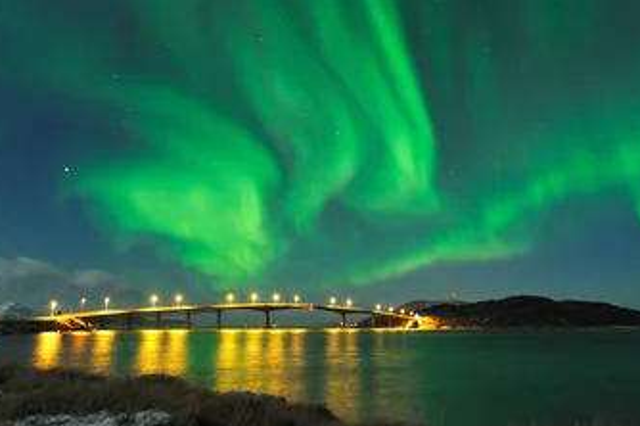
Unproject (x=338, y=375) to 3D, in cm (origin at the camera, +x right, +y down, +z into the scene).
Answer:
(177, 1719, 6498)

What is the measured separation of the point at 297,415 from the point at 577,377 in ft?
191

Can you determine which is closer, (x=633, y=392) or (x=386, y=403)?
(x=386, y=403)

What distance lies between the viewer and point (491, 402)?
4408 cm

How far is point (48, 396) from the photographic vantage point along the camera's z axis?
14082 mm

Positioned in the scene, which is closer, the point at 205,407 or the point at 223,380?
the point at 205,407

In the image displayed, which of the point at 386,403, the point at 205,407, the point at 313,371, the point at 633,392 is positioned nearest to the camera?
the point at 205,407

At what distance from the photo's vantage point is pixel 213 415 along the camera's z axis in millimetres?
12742

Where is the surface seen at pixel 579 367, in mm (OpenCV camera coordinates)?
(31692, 19046, 77370)

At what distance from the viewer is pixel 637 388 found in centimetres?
5386

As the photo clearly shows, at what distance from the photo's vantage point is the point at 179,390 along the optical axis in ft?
55.7

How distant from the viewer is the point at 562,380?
6079cm

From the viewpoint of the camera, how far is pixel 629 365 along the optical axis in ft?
266

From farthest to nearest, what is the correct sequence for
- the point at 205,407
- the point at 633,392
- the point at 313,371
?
the point at 313,371, the point at 633,392, the point at 205,407

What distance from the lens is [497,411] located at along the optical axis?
127 ft

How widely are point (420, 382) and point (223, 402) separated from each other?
47163 millimetres

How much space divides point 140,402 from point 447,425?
2295cm

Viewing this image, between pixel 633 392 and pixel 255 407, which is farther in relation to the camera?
pixel 633 392

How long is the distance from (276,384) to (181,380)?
112 ft

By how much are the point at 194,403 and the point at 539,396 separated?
40.7m

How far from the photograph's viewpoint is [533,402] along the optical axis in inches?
1742

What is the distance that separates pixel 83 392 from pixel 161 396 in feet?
6.40

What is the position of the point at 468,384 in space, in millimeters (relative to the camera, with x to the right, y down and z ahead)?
(13235, 15524, 56176)
